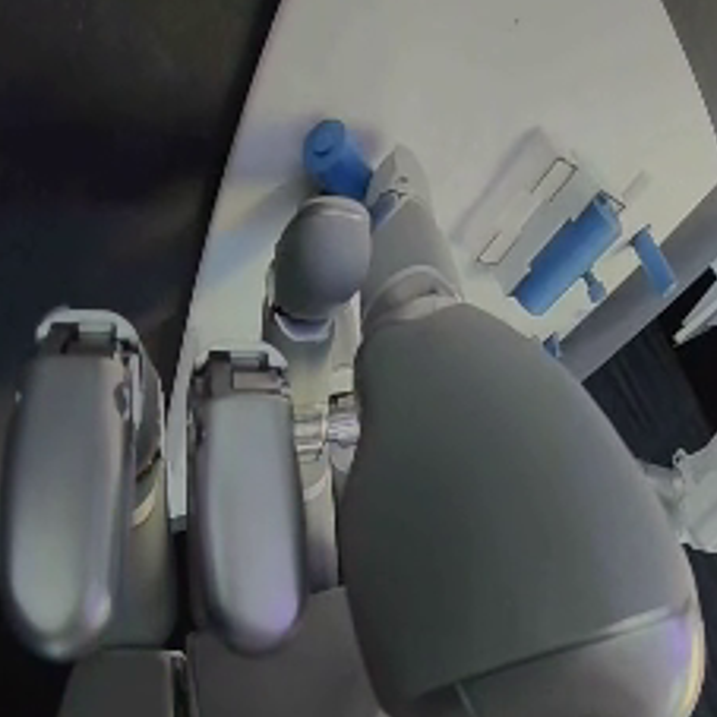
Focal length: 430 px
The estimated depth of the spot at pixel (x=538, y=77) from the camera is 0.126m.
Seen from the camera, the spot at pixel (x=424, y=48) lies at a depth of 0.105m.
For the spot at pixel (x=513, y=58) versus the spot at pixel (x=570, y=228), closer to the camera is the spot at pixel (x=513, y=58).
